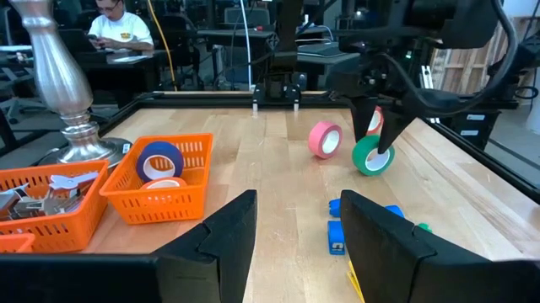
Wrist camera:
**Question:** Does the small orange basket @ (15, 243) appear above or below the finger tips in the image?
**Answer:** below

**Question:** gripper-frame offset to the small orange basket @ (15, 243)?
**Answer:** 23.8 cm left, 10.1 cm down and 10.1 cm forward

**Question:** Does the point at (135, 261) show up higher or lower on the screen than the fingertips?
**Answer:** lower

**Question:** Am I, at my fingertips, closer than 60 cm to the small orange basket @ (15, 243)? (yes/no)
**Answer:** yes

